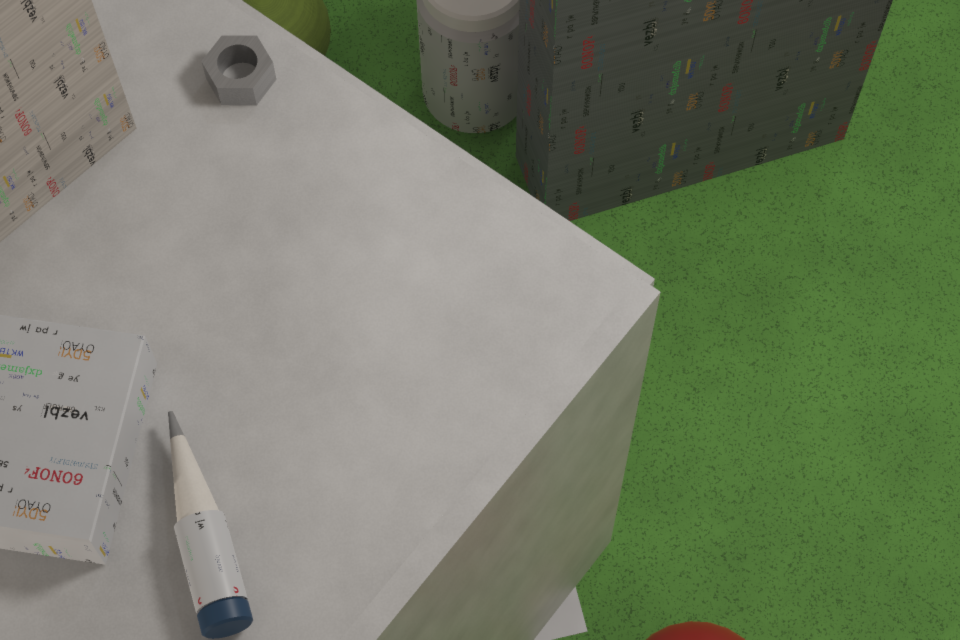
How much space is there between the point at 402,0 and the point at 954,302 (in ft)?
1.30

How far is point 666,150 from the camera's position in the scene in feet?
3.38

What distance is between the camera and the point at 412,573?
0.65 metres

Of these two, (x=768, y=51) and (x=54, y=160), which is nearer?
(x=54, y=160)

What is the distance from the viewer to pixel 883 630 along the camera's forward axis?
3.162ft

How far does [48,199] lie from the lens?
712 millimetres

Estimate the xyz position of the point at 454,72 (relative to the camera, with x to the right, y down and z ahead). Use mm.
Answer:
(-15, -145, 1033)

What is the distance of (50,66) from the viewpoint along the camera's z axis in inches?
25.73

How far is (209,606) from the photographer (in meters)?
0.62

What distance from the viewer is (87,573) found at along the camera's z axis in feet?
2.13

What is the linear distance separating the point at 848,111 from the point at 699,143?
0.326 ft

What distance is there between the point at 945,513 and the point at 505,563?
342 millimetres

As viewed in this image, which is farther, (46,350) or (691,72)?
(691,72)

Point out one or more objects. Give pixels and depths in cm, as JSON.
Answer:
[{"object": "marker", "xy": [206, 547], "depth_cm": 63.3}]

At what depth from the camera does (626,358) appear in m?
0.72

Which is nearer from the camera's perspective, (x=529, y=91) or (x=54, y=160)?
(x=54, y=160)

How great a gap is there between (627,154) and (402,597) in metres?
0.44

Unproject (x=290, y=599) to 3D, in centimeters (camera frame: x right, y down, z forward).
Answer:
(-6.9, 10.2, 64.4)
